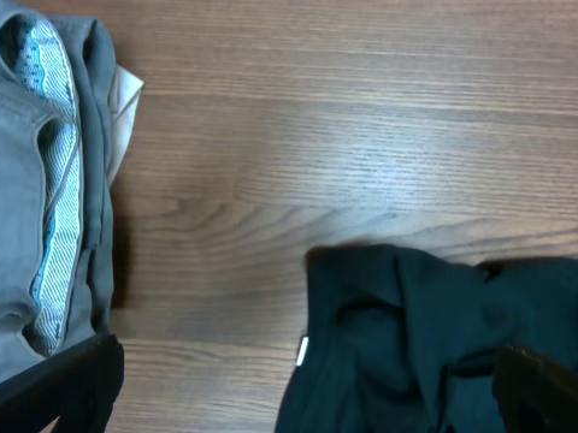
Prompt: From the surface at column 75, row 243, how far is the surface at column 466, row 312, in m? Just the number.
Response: 0.28

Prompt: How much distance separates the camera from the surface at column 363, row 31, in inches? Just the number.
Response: 13

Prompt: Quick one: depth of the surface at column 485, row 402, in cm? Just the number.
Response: 29

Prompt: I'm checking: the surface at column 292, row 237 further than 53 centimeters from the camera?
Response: no

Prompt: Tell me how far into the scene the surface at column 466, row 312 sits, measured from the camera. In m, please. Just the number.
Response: 0.29

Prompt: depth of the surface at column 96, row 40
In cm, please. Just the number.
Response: 26

